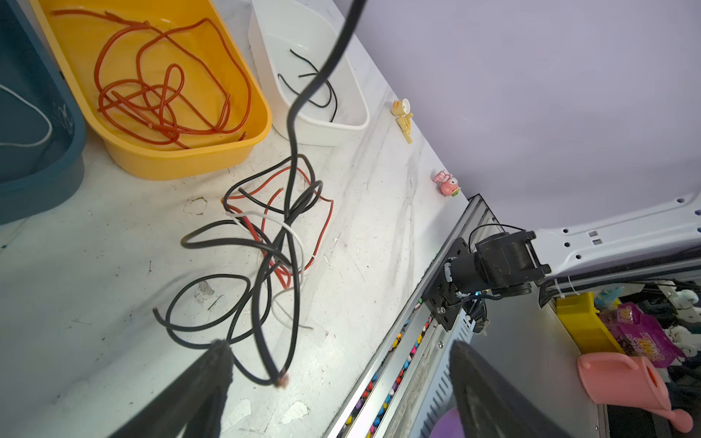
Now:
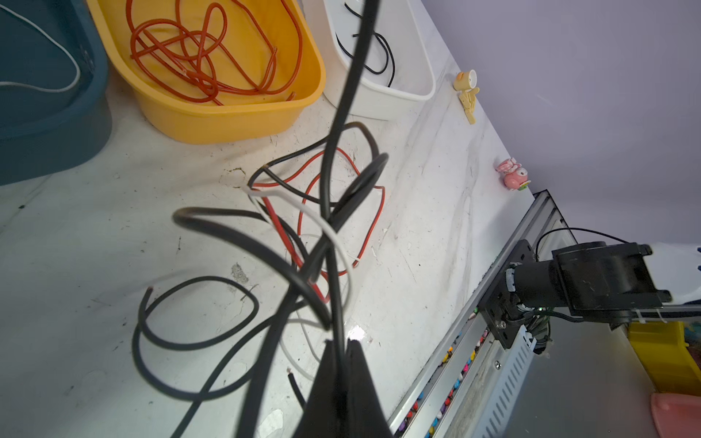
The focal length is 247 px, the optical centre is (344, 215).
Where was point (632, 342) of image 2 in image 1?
[559, 316]
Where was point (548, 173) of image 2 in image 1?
[478, 177]
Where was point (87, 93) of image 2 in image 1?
[69, 149]
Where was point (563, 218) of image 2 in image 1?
[494, 216]
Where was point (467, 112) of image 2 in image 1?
[404, 133]
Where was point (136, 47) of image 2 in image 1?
[103, 102]
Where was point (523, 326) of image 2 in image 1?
[462, 310]
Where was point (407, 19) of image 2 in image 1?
[343, 62]
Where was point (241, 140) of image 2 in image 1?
[202, 173]
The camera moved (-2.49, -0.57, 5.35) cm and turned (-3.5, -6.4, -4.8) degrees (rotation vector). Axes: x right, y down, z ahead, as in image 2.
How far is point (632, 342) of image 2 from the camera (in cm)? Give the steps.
Match in image 1: (559, 316)
Lens distortion: small, but non-square pixels can throw off triangulation
Depth ≈ 56.2 cm
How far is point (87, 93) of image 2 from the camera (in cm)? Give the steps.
Match in image 1: (69, 149)
Lens distortion: small, but non-square pixels can throw off triangulation
Depth ≈ 14.0 cm
